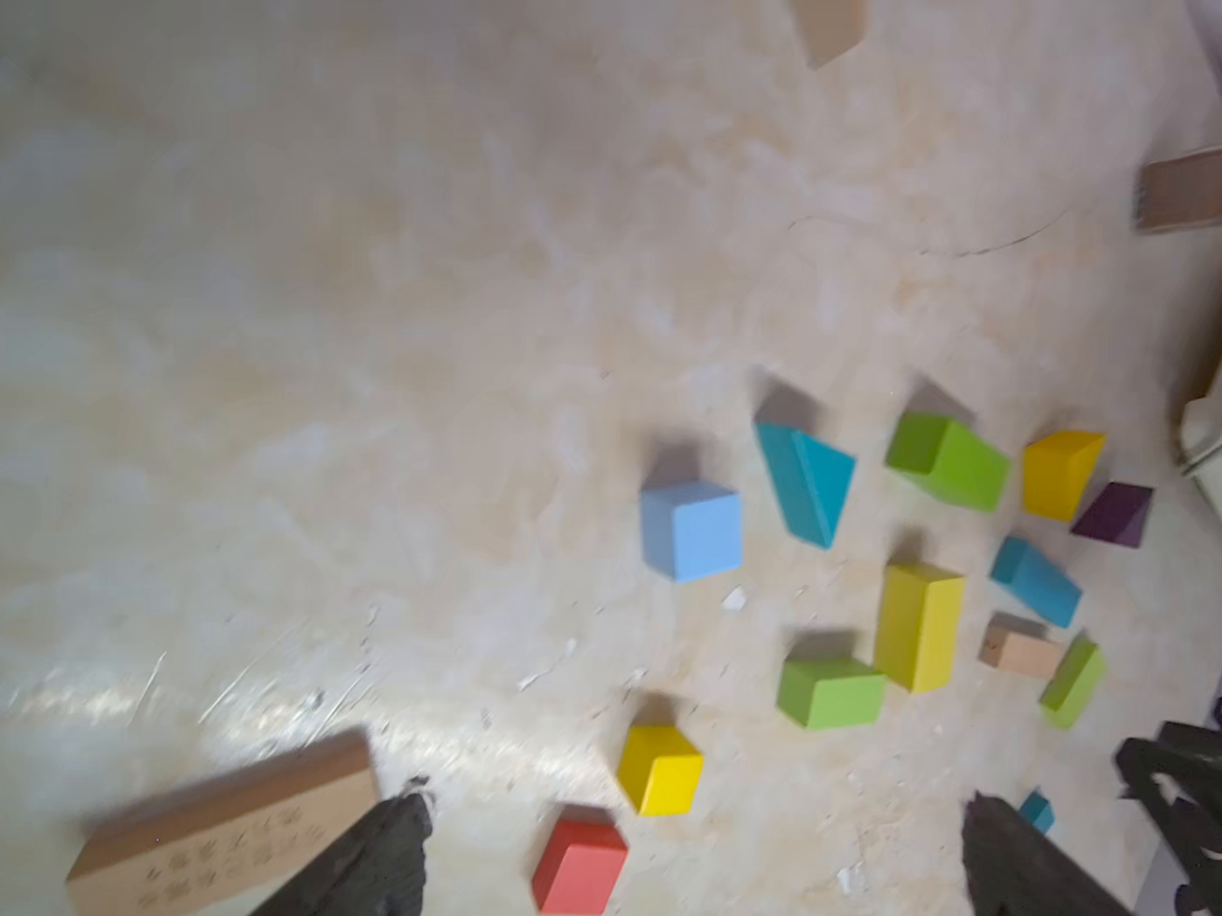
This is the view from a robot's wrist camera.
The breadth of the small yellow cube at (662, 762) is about 3 centimetres.
